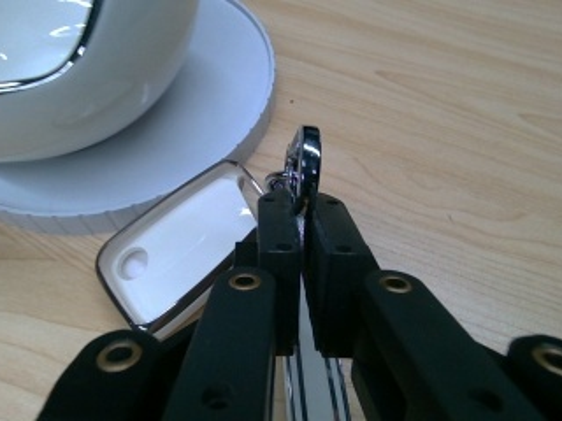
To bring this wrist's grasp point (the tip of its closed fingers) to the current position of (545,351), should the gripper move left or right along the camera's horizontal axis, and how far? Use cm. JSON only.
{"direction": "right", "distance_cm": 3.5}

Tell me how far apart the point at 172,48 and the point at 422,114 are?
126mm

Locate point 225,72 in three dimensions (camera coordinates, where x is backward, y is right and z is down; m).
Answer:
(-0.185, -0.027, -0.067)

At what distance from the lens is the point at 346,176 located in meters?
0.174

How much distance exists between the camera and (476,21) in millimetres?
233

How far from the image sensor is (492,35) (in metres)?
0.227

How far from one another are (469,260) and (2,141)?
0.171 m

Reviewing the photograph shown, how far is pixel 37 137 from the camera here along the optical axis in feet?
0.375

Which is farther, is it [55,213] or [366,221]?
[366,221]

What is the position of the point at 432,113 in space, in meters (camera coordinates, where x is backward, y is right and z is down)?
(-0.194, 0.076, -0.049)

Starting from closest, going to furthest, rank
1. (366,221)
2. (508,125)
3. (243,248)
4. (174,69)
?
(243,248) → (174,69) → (366,221) → (508,125)

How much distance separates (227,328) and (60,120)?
0.090 m

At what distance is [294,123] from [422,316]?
139 millimetres

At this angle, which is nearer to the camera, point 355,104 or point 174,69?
point 174,69

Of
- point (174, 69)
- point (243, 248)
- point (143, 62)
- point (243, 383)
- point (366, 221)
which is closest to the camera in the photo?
point (243, 383)

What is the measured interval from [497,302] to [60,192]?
0.175m

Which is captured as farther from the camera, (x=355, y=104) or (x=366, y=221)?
(x=355, y=104)

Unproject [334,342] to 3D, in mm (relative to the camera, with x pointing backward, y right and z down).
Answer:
(-79, 11, 27)

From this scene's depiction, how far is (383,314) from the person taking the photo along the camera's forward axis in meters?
0.064

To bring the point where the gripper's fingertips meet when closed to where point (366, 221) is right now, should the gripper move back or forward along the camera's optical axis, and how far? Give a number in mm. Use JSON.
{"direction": "forward", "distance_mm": 50}

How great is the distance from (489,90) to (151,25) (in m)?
0.175

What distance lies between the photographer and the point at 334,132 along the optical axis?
0.611 ft

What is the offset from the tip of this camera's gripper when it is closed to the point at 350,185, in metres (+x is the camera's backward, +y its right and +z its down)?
(-0.059, 0.026, -0.018)

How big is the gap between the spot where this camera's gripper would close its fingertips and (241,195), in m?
0.046

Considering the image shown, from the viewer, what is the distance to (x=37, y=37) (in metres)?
0.172

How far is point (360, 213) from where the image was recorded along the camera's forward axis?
0.165 metres

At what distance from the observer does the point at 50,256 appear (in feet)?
0.485
